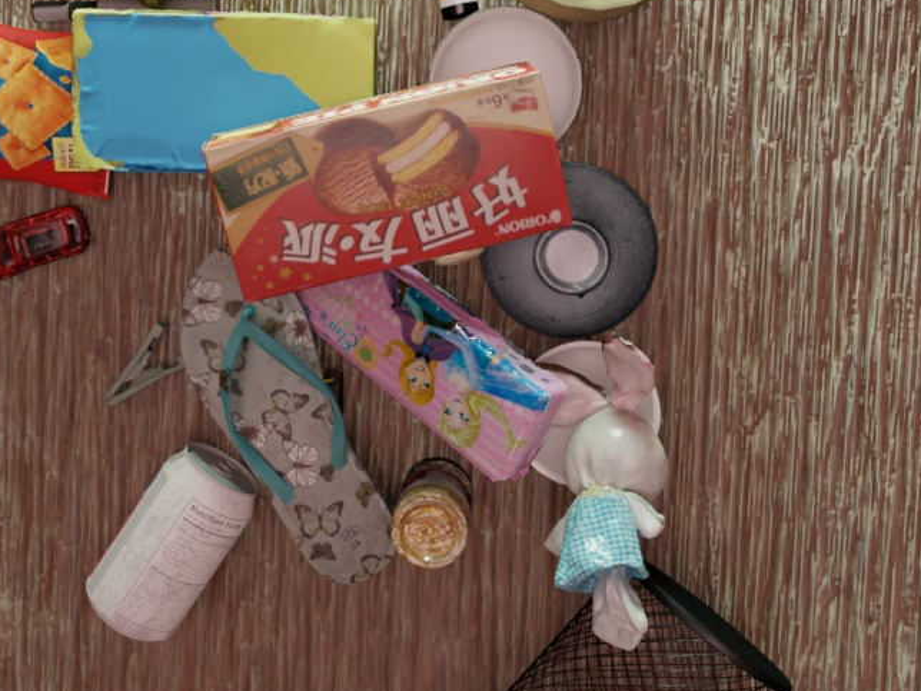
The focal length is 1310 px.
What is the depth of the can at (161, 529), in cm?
99.4
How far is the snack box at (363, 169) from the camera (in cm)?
91.1
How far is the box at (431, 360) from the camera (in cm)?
95.2
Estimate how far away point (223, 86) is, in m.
0.929
